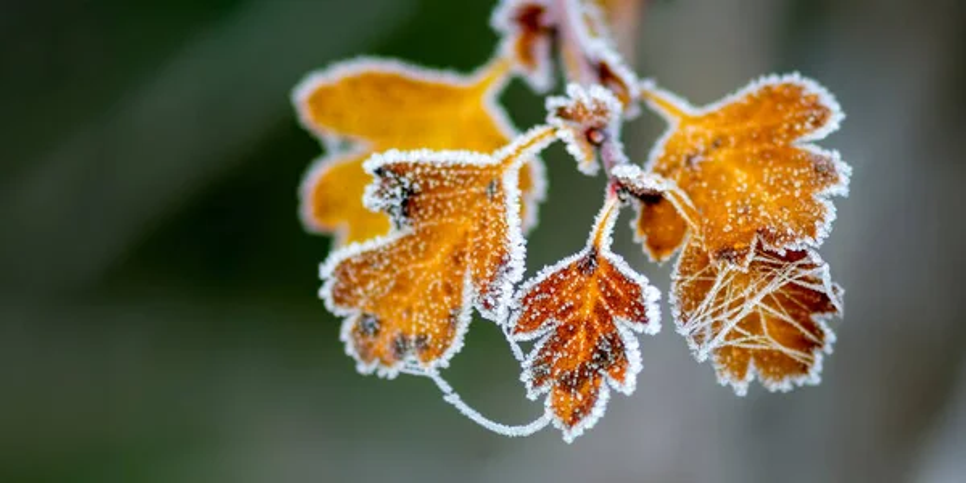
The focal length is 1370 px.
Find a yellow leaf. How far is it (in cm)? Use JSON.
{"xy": [747, 169], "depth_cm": 16.4}
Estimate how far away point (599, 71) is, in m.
0.178
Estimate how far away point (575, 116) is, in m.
0.163
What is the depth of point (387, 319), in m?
0.170
